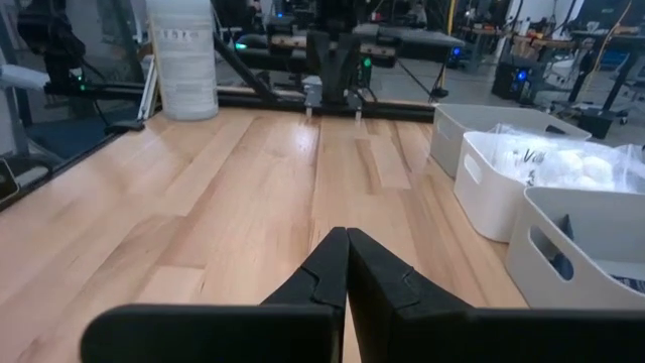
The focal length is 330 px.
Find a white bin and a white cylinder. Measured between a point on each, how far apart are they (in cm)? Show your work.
White bin: at (482, 119), depth: about 56.2 cm
White cylinder: at (179, 18), depth: about 54.4 cm
Gap across the image: about 54.2 cm
Depth gap = 56.2 - 54.4 = 1.8 cm
Straight-line distance = sqrt(gap across the image^2 + depth gap^2) = sqrt(54.2^2 + 1.8^2) = 54.2 cm
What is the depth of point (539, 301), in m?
0.27
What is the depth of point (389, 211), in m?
0.40
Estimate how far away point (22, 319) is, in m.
0.24
